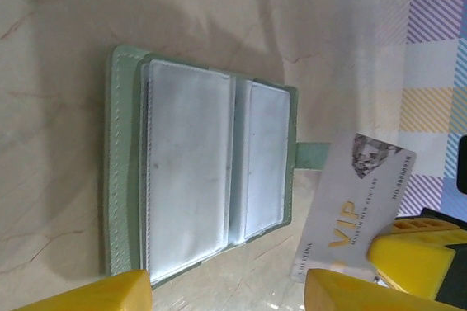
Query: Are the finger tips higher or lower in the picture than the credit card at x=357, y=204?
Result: lower
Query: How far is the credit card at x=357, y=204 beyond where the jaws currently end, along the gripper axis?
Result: 3.3 in
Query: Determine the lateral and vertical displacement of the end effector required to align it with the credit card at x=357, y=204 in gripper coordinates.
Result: right 2.9 in; down 1.1 in
